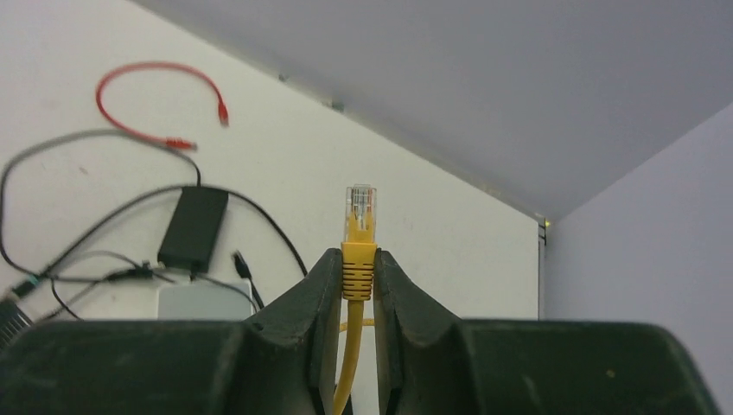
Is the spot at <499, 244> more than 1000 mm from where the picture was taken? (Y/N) N
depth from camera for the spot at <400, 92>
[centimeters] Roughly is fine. Roughly 70 cm
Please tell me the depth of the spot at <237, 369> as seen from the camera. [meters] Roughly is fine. Roughly 0.03 m
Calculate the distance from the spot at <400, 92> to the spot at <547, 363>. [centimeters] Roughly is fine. Roughly 71 cm
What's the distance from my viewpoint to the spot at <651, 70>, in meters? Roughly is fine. Roughly 0.54 m
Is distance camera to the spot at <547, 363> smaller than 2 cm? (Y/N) N
